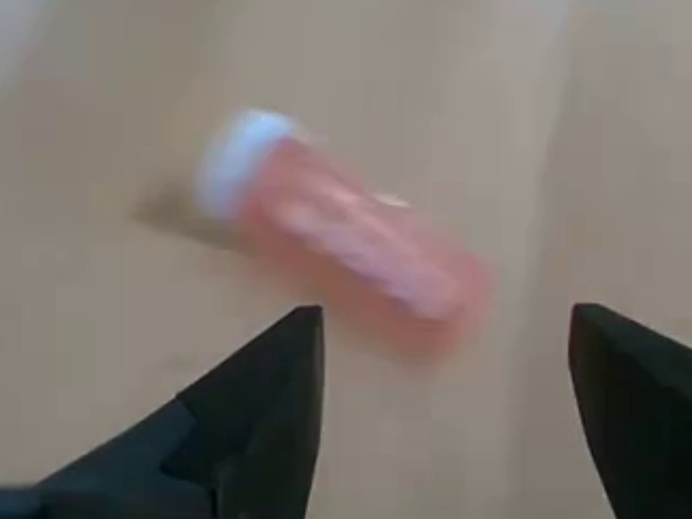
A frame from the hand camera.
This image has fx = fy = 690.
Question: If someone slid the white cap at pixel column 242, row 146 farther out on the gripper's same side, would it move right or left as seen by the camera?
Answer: left

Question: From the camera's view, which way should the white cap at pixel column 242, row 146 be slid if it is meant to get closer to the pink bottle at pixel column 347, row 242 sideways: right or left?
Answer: right

